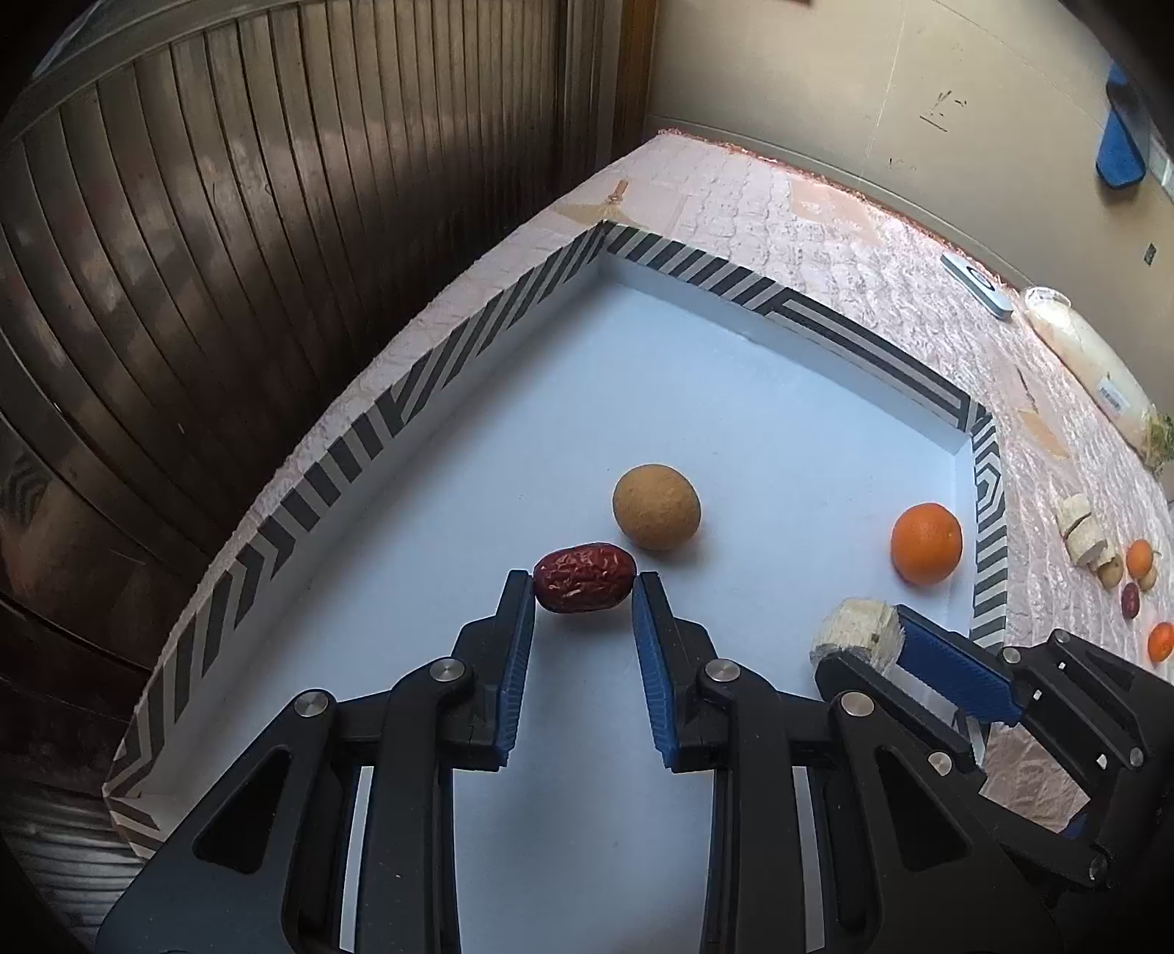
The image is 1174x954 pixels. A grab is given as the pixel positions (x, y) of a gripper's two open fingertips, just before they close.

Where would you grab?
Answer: [[882, 500], [942, 610]]

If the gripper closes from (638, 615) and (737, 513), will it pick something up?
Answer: No

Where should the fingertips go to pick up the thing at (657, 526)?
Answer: [[564, 575], [725, 481]]

